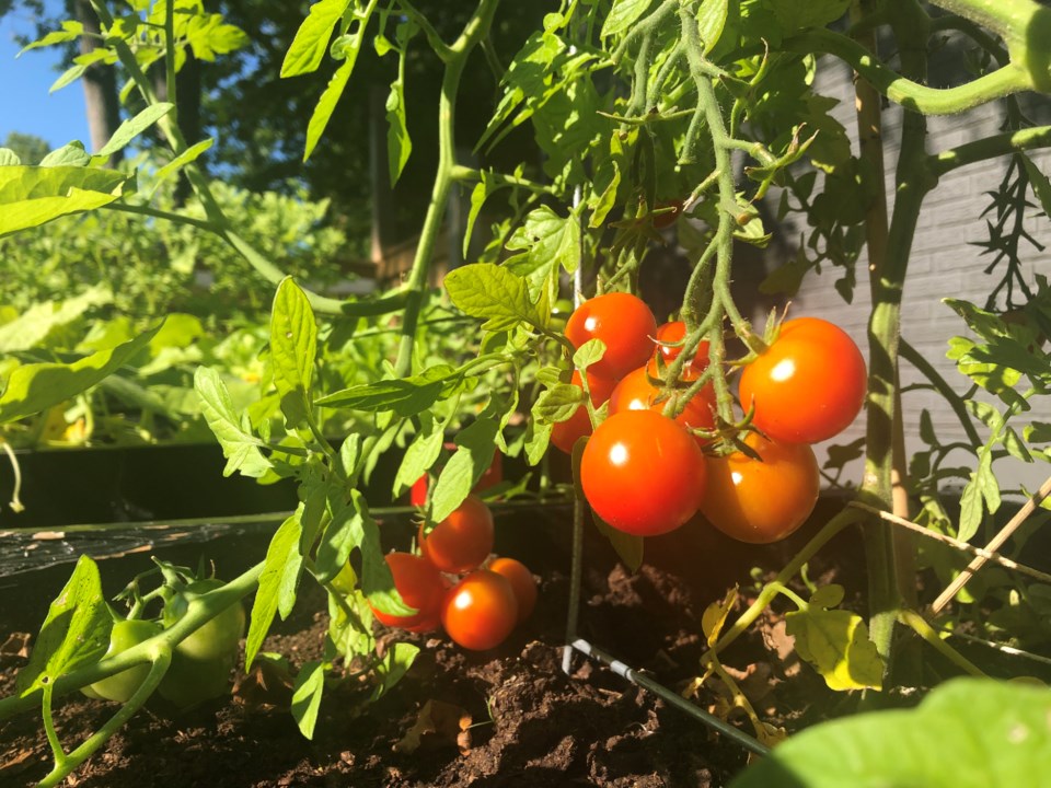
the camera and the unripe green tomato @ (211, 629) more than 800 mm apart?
No.
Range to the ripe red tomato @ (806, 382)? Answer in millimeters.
264 mm from the camera.
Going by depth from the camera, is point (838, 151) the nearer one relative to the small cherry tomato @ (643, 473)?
No.
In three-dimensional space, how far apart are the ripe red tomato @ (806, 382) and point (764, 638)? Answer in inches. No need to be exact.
The distance is about 8 in.
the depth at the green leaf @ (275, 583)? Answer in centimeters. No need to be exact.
30 cm.
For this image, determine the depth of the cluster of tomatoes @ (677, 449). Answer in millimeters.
Looks like 267 mm.
